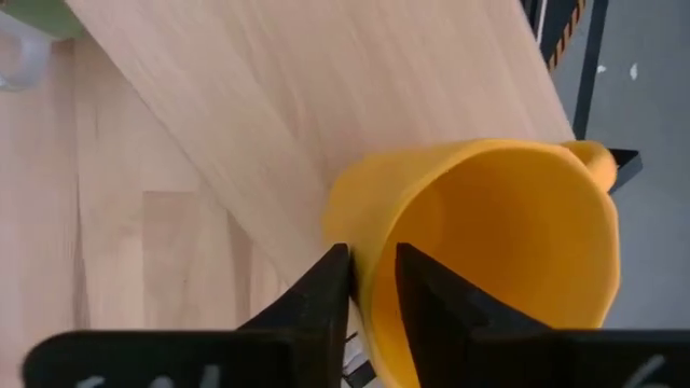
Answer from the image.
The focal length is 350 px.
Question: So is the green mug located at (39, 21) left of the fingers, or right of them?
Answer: From the hand's current position, the green mug located at (39, 21) is to the left.

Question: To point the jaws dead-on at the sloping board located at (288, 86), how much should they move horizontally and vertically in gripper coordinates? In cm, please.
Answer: The alignment correction needed for the sloping board located at (288, 86) in the end effector's frame is 3.8 centimeters left and 4.5 centimeters up.

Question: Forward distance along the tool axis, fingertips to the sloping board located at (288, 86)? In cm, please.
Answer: Ignoring sideways offset, the sloping board located at (288, 86) is ahead of the fingertips along the approach axis by 9.0 centimeters.

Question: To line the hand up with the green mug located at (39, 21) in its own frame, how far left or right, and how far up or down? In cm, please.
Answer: Aligning the claw with the green mug located at (39, 21) in the end effector's frame takes 19.2 centimeters left and 8.1 centimeters up.

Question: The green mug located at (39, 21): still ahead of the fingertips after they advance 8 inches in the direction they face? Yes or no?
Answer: no

